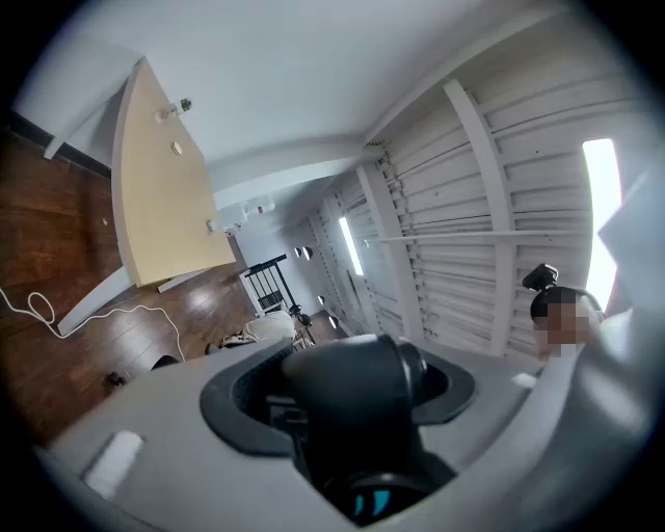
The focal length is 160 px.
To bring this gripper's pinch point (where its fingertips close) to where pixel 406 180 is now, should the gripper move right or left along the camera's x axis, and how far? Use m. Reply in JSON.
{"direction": "right", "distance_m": 0.898}

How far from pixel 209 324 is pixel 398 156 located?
2972 mm

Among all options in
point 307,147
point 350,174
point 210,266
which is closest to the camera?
point 210,266

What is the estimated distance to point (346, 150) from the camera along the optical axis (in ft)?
5.240

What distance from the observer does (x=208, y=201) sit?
0.831 metres

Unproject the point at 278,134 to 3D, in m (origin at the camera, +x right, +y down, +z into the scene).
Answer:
(-0.493, -1.137, 1.095)

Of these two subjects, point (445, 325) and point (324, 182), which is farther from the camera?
point (324, 182)

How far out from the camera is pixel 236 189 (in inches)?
52.89

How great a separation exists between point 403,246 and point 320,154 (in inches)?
65.56

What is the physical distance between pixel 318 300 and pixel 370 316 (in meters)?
1.985

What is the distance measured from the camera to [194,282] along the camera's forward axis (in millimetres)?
1429

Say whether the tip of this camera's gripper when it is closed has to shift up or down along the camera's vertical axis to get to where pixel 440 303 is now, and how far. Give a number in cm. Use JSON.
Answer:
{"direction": "down", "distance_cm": 54.0}

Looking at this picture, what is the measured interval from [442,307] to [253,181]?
290.7cm

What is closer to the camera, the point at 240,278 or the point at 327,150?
the point at 327,150

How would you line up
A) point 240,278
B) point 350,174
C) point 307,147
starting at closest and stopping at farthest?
point 307,147 < point 350,174 < point 240,278

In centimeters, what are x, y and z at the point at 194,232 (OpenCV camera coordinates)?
(-62.9, -14.5, 55.7)

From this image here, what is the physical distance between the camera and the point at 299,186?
2745 millimetres

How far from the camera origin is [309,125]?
1.107m

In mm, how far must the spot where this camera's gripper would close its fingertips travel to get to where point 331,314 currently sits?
5520

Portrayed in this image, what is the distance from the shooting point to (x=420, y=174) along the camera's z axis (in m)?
1.559

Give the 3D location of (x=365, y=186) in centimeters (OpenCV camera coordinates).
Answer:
(41.2, -108.4, 202.6)

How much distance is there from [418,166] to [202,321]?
9.504 feet

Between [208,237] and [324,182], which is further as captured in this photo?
[324,182]

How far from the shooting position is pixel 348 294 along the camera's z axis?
4.678 meters

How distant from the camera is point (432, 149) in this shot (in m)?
1.270

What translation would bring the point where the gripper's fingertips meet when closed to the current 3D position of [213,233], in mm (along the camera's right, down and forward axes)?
(-732, -239, 677)

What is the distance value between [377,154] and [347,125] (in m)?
0.654
